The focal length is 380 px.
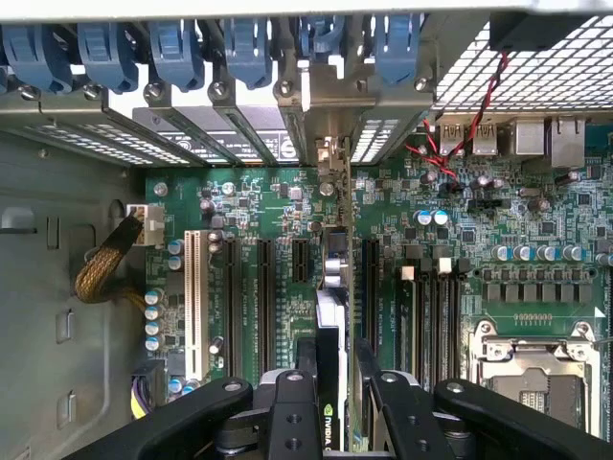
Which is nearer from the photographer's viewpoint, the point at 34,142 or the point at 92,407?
the point at 34,142

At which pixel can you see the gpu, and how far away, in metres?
[332, 278], 0.160 metres

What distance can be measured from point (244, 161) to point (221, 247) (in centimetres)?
5.2

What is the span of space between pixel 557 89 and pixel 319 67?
109 mm

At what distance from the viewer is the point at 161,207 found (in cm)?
22.2

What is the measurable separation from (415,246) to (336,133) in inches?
3.76

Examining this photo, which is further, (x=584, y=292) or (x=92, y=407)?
(x=584, y=292)

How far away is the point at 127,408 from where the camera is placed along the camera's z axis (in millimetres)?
218

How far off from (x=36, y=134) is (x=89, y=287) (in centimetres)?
6.5

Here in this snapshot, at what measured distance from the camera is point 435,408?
0.352ft

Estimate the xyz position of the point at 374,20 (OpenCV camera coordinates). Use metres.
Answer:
(0.018, -0.058, 0.102)

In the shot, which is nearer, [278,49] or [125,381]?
[278,49]

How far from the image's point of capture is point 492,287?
0.213 meters

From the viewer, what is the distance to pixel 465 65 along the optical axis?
13.2 centimetres

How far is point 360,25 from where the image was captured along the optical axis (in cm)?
10.4

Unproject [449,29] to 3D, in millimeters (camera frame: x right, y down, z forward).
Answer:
(41, -59, 108)

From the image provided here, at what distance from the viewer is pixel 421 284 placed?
0.217 metres

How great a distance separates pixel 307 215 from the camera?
0.729 ft

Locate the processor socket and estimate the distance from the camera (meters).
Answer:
(532,369), 0.218 meters
